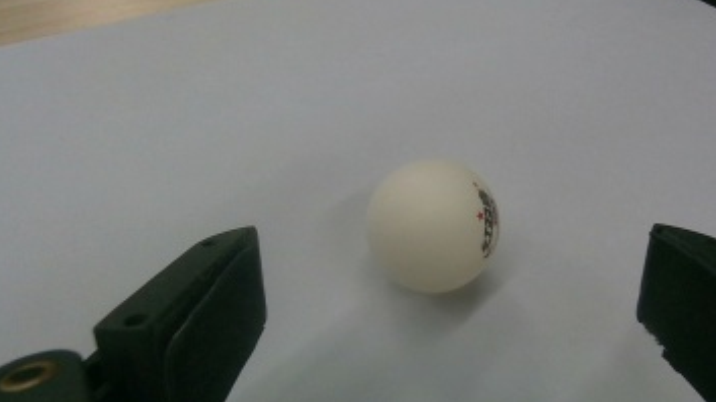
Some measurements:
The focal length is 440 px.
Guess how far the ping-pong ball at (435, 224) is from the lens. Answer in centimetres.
The ping-pong ball at (435, 224) lies at roughly 11.6 centimeters from the camera.

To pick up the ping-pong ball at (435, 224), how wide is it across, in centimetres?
Side to side, the width of the ping-pong ball at (435, 224) is about 3.6 centimeters.

